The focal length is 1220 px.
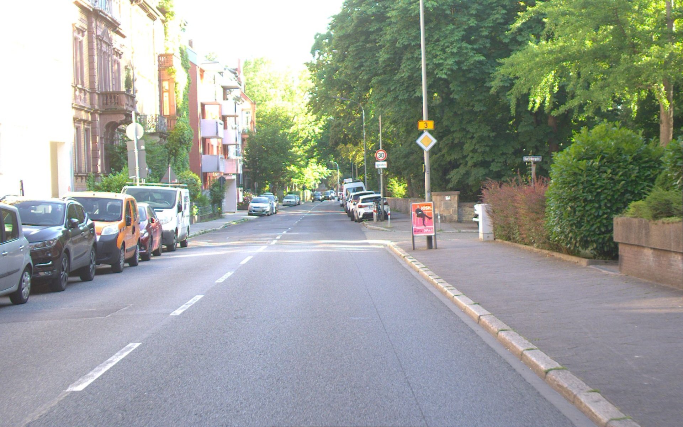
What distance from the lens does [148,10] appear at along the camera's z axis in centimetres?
6652

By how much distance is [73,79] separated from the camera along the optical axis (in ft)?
156

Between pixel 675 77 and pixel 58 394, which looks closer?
pixel 58 394

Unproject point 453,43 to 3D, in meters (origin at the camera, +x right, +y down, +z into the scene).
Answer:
(5.06, -7.26, 53.88)

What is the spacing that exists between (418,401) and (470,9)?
1914 inches

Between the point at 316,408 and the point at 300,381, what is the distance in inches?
44.6

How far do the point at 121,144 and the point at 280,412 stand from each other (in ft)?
157

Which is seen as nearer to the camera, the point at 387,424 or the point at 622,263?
the point at 387,424

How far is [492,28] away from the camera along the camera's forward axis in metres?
53.9

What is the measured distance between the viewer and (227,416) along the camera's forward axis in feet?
27.6

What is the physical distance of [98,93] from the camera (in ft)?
170

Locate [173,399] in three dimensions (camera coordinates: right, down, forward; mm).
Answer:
(-1245, 1411, 9129)

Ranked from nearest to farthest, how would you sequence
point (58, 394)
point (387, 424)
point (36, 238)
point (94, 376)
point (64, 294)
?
point (387, 424) < point (58, 394) < point (94, 376) < point (36, 238) < point (64, 294)

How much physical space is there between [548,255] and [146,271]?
8.65 m

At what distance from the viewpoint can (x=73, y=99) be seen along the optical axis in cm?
4771

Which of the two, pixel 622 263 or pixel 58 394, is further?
pixel 622 263

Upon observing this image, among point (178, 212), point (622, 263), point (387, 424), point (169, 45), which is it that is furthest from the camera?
point (169, 45)

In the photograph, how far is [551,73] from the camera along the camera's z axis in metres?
44.9

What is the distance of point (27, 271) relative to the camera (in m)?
18.0

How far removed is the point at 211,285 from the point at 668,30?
26050mm

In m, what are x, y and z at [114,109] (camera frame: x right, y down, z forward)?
(-9.93, -4.39, 53.78)

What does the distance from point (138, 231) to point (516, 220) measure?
34.7 ft

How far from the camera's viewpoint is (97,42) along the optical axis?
5259 centimetres
